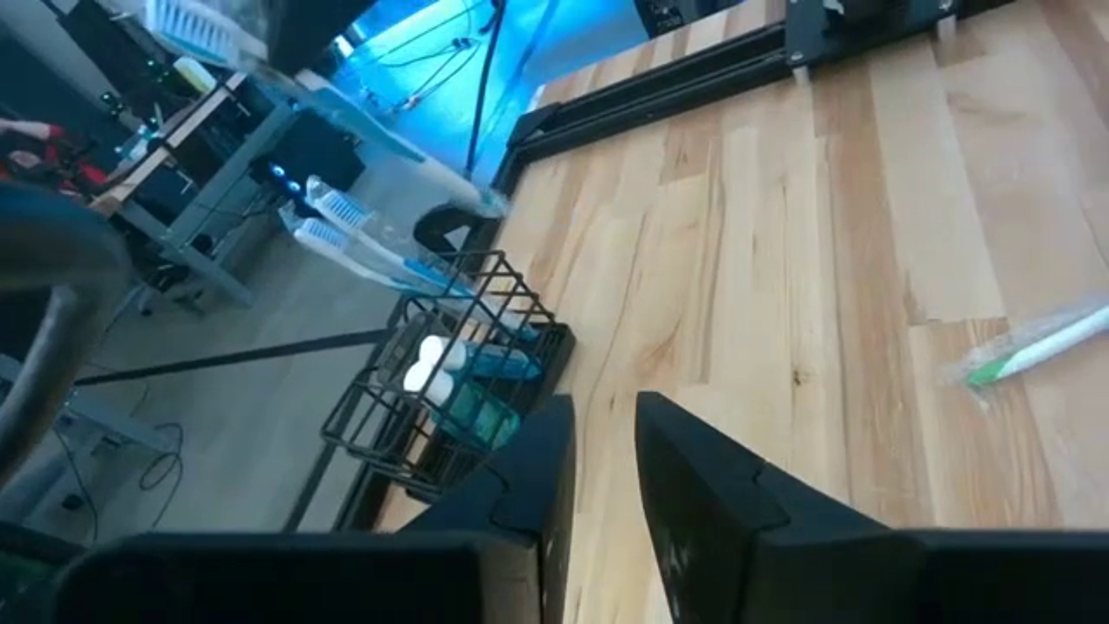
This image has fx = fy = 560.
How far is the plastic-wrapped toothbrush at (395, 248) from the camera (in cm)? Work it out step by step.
Physical size ≈ 14.7 cm
Opposite edges: (306, 184), (503, 327)
Size in the image = √((503 − 306)² + (327 − 184)²) = 243 px
Depth = focal length × physical size ÷ size in the image = 560 × 14.7 ÷ 243 = 33.9 cm
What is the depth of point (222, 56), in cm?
20.7
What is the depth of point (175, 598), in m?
0.035
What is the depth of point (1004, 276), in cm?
29.8
